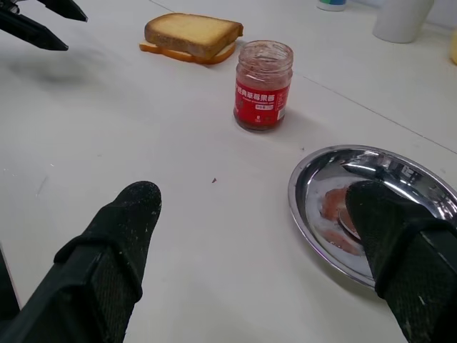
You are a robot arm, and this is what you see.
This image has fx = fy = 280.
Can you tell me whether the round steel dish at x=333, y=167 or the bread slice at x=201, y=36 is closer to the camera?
round steel dish
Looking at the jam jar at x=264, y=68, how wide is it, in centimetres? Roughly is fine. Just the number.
5
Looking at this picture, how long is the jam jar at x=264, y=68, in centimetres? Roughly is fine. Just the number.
9
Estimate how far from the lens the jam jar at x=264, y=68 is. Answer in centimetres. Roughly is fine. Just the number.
27
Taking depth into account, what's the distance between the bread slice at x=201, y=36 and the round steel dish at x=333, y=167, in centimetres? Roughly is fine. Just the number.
29
